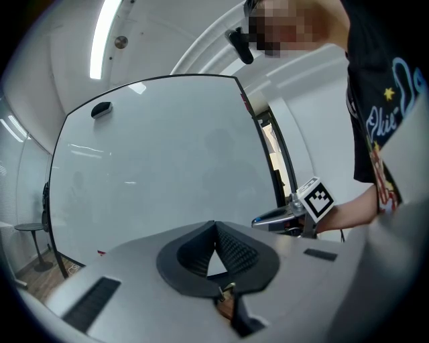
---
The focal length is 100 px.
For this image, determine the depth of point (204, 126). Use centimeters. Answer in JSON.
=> {"result_cm": 35.3}
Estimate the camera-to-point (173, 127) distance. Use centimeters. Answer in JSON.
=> {"result_cm": 33.4}
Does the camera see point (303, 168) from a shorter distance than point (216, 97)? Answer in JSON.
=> {"result": false}
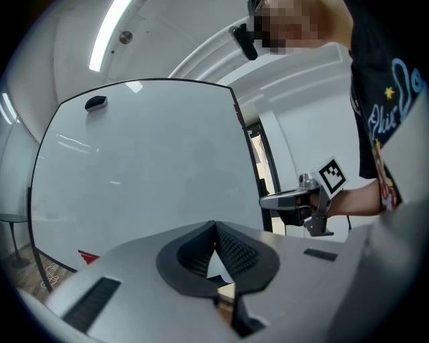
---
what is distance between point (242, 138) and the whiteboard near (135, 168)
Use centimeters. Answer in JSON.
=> {"result_cm": 42.6}
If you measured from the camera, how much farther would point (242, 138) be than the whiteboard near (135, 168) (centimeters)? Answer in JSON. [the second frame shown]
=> {"result_cm": 15.1}
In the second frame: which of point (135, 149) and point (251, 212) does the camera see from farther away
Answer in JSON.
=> {"result": "point (251, 212)"}
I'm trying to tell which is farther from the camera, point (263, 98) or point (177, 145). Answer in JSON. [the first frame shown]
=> {"result": "point (263, 98)"}
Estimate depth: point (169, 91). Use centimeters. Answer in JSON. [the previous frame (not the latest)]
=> {"result_cm": 36.9}
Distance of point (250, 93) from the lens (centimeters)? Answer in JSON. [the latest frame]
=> {"result_cm": 72.4}
